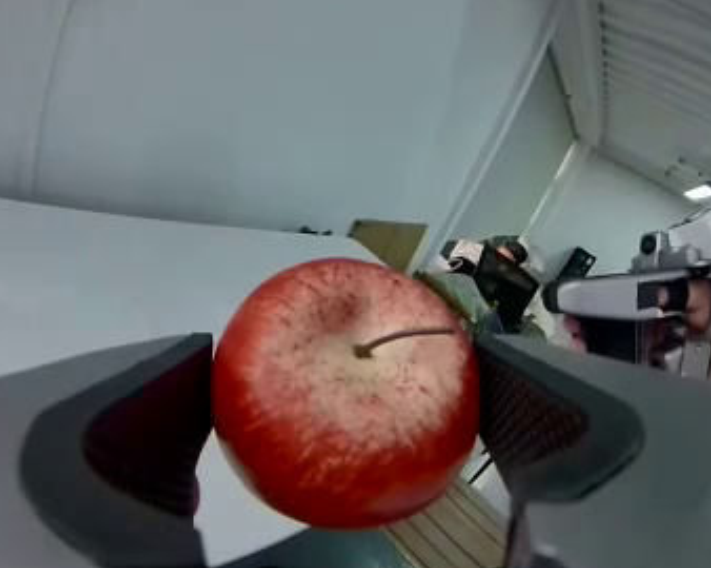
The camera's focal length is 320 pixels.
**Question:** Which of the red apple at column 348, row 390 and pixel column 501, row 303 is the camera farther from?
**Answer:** Pixel column 501, row 303, by depth.

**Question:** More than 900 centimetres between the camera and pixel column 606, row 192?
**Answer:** No

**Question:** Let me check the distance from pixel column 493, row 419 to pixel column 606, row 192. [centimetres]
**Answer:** About 600.2 centimetres.

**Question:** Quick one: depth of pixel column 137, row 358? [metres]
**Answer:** Maybe 0.065 metres.

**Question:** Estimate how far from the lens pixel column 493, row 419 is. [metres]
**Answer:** It's 0.081 metres away.

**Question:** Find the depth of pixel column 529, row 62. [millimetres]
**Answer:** Estimated at 1369 millimetres.

